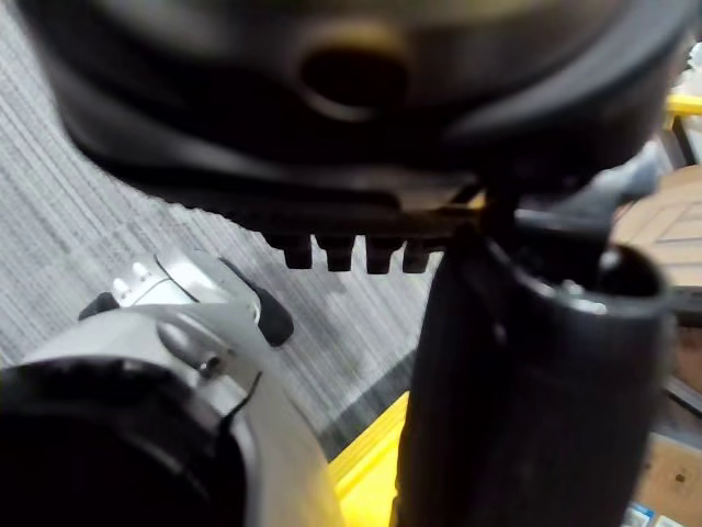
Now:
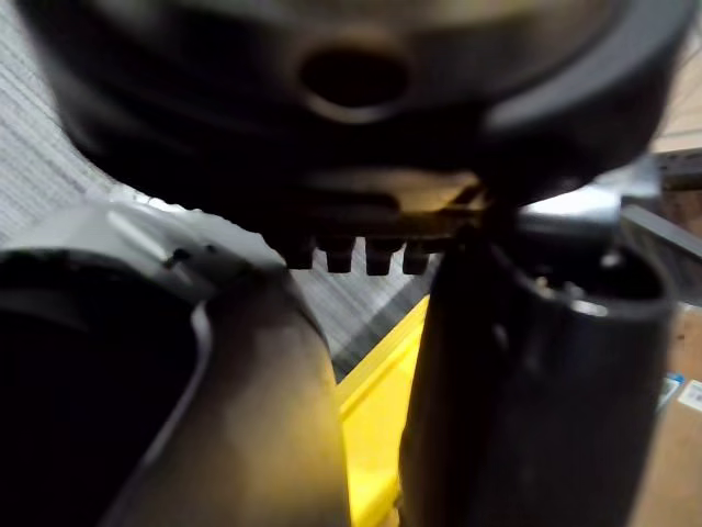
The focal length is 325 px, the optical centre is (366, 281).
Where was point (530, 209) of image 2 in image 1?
moved
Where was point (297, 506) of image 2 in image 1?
out of view
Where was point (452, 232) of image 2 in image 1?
on the gripper
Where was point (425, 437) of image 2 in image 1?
on the gripper
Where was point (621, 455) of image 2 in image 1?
on the gripper
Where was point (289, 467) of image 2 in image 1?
out of view
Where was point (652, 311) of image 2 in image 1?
on the gripper
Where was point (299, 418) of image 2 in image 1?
out of view
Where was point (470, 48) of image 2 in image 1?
on the gripper
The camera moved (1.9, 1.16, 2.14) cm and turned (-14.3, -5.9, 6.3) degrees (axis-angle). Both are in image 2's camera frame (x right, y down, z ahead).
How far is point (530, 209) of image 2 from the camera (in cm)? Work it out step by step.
Match in image 1: it moved, so can't triangulate
Estimated depth ≈ 5.1 cm
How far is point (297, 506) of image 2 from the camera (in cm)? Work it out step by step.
Match in image 1: out of view, so can't triangulate
Estimated depth ≈ 7.2 cm
